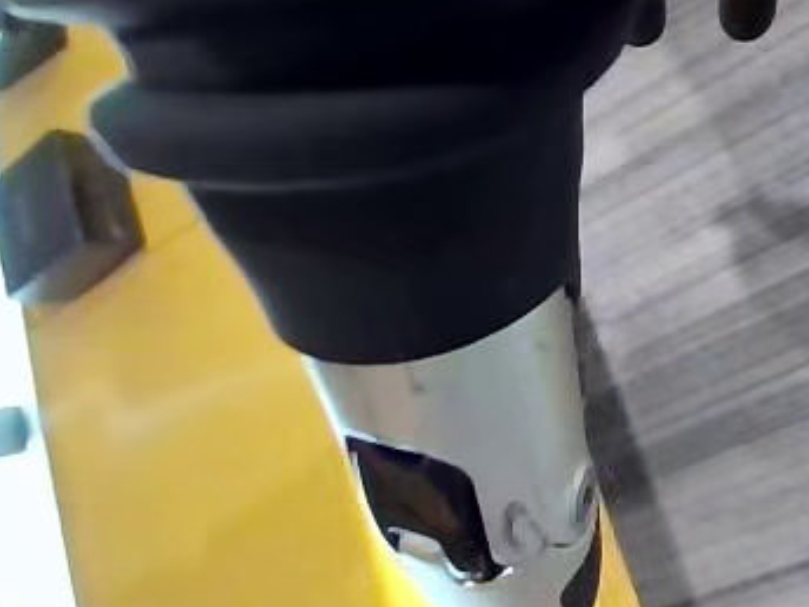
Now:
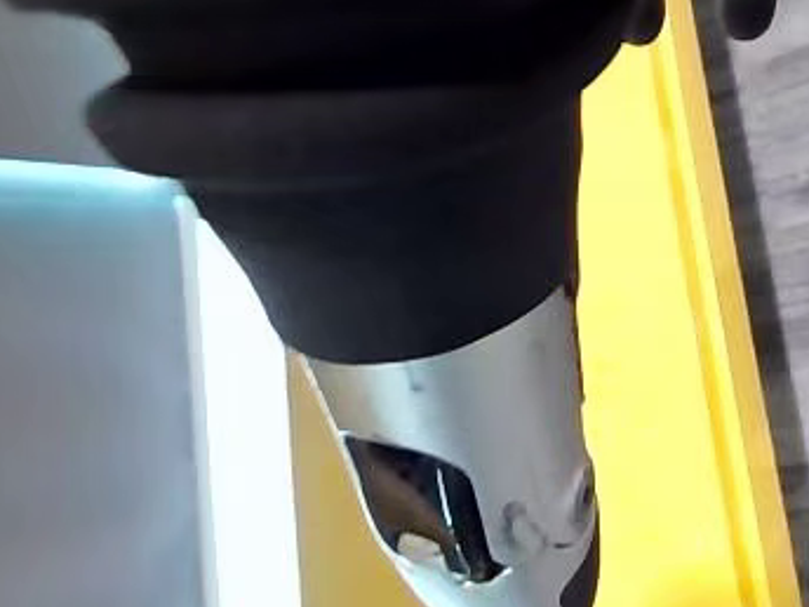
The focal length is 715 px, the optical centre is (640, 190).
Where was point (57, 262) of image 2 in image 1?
out of view
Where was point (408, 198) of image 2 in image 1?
on the gripper
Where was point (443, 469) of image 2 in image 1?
on the gripper
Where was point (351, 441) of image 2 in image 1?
on the gripper
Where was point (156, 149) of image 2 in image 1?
on the gripper
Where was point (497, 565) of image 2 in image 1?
on the gripper
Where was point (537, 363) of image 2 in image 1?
on the gripper
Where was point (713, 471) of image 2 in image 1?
out of view
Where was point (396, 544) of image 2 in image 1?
on the gripper
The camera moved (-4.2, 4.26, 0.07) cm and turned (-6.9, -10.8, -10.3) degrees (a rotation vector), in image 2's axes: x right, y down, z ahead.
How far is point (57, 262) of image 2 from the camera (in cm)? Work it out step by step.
Match in image 1: out of view, so can't triangulate
Depth by eye ≈ 84.9 cm
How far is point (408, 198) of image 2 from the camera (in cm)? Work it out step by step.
Match in image 1: it moves with the camera, so can't triangulate
Depth by eye ≈ 5.2 cm
